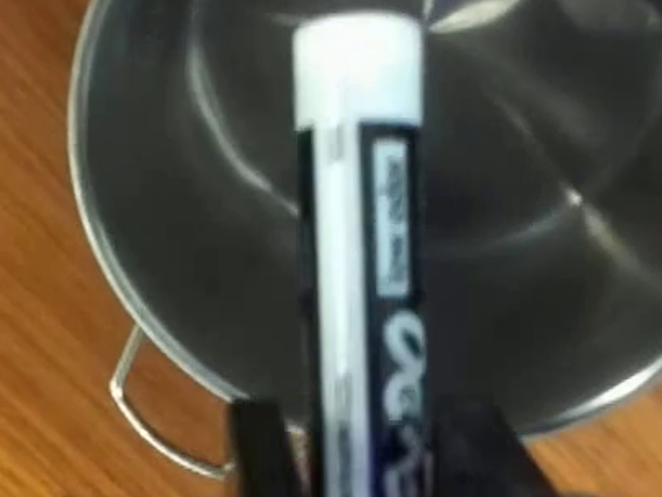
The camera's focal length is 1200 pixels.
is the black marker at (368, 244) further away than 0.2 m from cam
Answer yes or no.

No

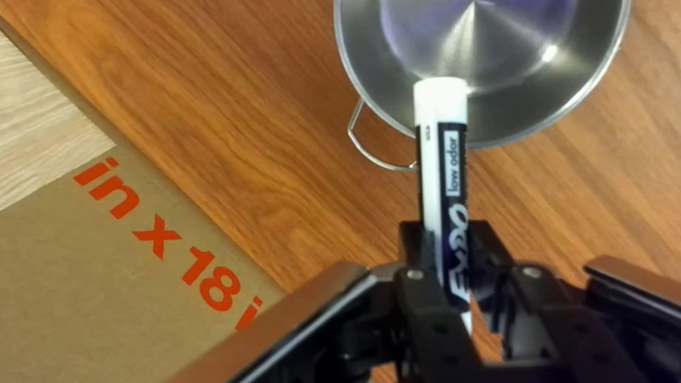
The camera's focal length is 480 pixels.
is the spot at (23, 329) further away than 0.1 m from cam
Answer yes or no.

Yes

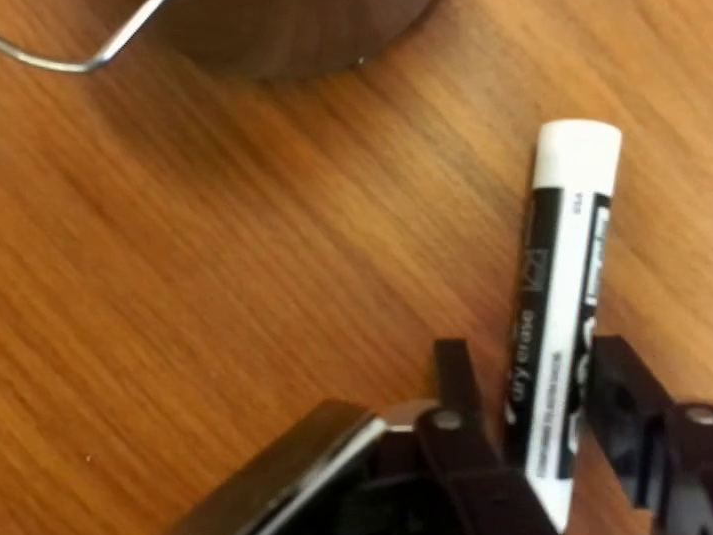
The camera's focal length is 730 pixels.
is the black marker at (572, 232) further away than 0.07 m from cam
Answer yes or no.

Yes

